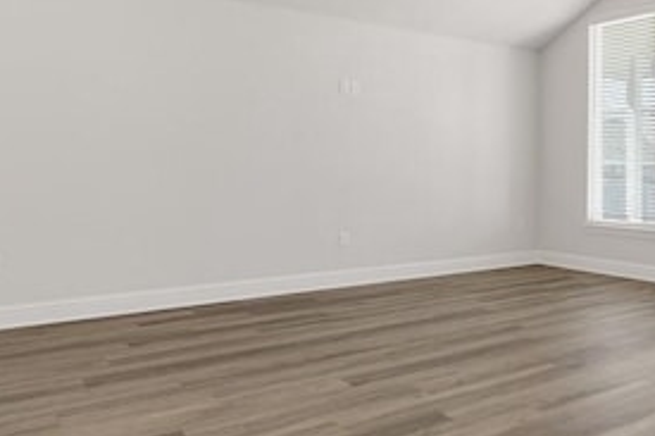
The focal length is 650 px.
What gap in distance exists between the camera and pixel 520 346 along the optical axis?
3.85m

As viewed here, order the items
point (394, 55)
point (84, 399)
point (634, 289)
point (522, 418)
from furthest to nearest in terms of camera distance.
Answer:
1. point (394, 55)
2. point (634, 289)
3. point (84, 399)
4. point (522, 418)

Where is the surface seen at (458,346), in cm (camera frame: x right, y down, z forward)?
(81, 77, 395)

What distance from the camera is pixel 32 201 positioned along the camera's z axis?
16.9ft

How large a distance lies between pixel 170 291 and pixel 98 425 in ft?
8.09

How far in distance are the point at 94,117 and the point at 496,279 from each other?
12.1ft

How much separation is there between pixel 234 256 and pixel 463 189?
8.03ft

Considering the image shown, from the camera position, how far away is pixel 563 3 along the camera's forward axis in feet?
20.2

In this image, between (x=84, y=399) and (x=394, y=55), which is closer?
(x=84, y=399)

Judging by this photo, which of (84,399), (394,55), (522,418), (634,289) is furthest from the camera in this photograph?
(394,55)

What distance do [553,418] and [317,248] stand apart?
3.59 metres

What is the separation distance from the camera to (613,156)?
6289mm

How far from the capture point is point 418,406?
301cm

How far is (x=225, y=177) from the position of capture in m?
5.72

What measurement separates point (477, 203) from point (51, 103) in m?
3.95

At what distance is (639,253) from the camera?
591 centimetres

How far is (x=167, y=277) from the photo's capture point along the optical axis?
5.57 metres

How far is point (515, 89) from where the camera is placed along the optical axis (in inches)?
278

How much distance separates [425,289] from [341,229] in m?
0.95

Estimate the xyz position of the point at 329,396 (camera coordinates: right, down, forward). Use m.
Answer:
(0.05, 0.83, 3.24)

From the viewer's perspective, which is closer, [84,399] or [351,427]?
[351,427]

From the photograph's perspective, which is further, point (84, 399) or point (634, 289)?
point (634, 289)

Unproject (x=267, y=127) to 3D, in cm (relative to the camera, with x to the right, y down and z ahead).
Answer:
(-45, -79, 584)
